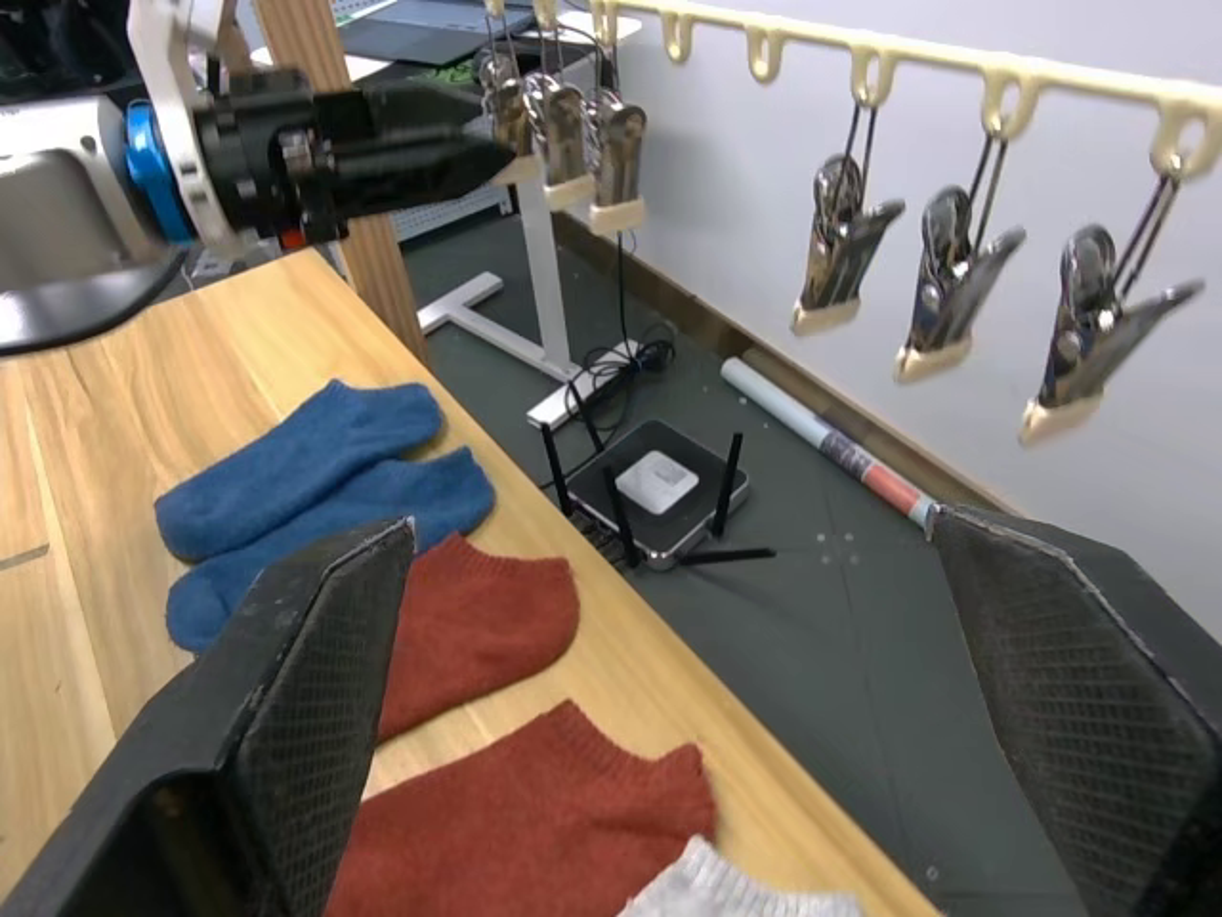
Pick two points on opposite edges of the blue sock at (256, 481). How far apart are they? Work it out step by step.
True span ≈ 17.7 cm
Edges: (163, 535), (423, 386)
Span in pixels = √((423 − 163)² + (535 − 386)²) = 300 px
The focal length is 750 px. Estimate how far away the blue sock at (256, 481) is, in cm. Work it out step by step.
Distance = focal length × true span / span in pixels = 750 × 17.7 / 300 = 44.2 cm
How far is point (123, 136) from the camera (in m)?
0.270
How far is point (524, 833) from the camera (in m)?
0.301
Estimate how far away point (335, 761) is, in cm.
7.5
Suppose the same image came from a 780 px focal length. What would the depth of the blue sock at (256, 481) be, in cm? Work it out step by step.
Distance = focal length × true span / span in pixels = 780 × 17.7 / 300 = 46.0 cm
